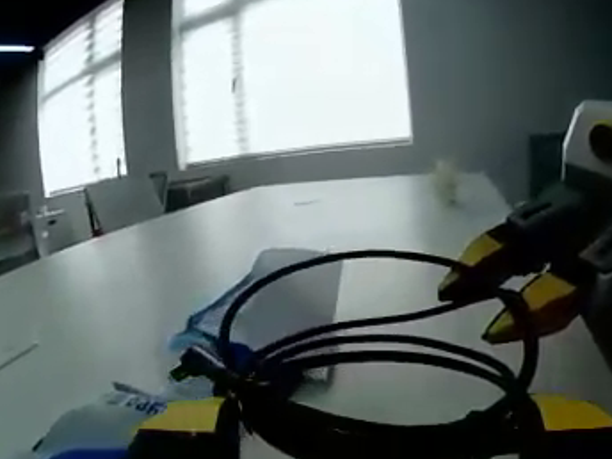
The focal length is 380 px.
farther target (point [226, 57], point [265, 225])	point [226, 57]
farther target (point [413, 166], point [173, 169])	point [173, 169]
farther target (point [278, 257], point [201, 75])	point [201, 75]
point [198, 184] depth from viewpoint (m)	2.49
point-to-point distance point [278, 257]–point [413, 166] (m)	1.92
